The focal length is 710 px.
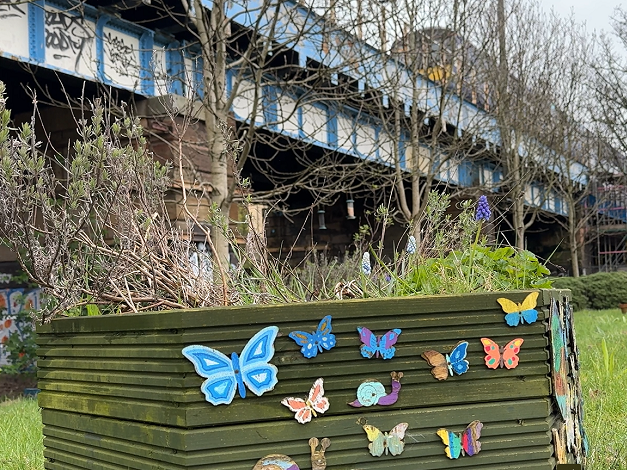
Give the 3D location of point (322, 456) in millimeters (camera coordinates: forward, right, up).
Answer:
(2160, 27, -674)

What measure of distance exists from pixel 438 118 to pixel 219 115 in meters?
5.41

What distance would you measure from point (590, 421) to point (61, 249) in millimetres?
3512

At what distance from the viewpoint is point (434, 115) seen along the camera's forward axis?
11506 millimetres

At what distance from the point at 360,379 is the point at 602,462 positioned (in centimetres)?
201

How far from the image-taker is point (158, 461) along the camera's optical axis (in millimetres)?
2171

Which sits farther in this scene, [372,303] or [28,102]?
[28,102]

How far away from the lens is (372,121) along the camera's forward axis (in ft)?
42.4

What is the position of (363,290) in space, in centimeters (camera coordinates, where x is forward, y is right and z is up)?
(287, 20, -22)

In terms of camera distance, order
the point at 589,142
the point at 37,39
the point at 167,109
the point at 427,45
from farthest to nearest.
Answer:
the point at 589,142 → the point at 427,45 → the point at 37,39 → the point at 167,109

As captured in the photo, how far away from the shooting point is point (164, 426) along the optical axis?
7.11 feet

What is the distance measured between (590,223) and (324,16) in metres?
34.6

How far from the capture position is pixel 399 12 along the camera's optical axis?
351 inches

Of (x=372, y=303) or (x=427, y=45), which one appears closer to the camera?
(x=372, y=303)

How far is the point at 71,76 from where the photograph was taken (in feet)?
29.4

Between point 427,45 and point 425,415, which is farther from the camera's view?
point 427,45

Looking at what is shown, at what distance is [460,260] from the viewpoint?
3051mm

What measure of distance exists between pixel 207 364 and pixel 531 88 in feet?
51.1

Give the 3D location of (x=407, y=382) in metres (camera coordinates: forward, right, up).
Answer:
(2.23, 0.30, -0.46)

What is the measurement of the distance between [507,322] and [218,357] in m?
0.94

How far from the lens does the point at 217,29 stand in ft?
19.3

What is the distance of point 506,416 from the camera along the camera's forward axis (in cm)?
230

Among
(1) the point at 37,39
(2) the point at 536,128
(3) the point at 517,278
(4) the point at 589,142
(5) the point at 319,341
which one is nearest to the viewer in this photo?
(5) the point at 319,341
